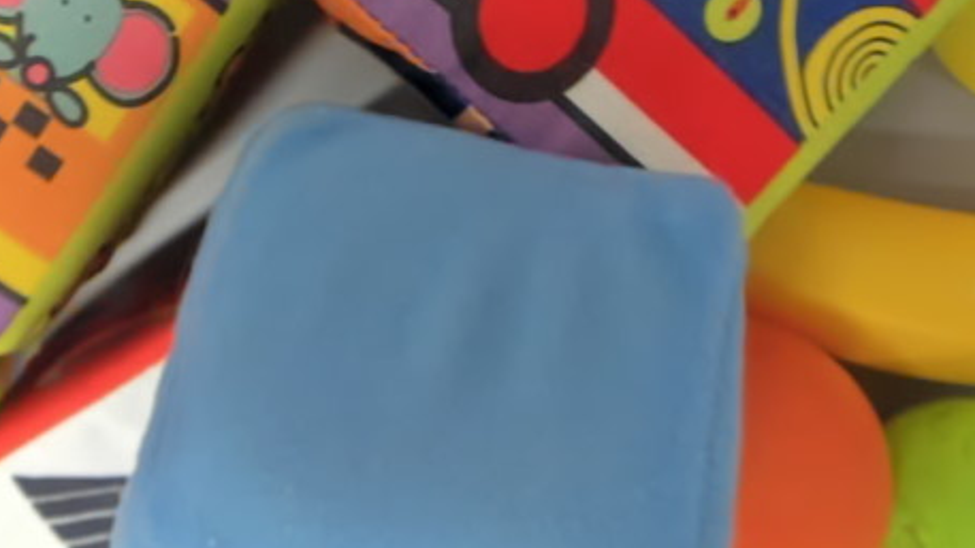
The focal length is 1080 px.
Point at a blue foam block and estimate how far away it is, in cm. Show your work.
Position in the image: (427, 508)
Opposite edges: (162, 390), (732, 487)
Size in pixels = √((732 - 162)² + (487 - 390)²) = 578 px
True size ≈ 7.3 cm
Distance = focal length · true size / size in pixels = 1080 · 7.3 / 578 = 13.6 cm
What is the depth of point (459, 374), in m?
0.14
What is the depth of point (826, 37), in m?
0.16
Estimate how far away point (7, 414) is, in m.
0.19
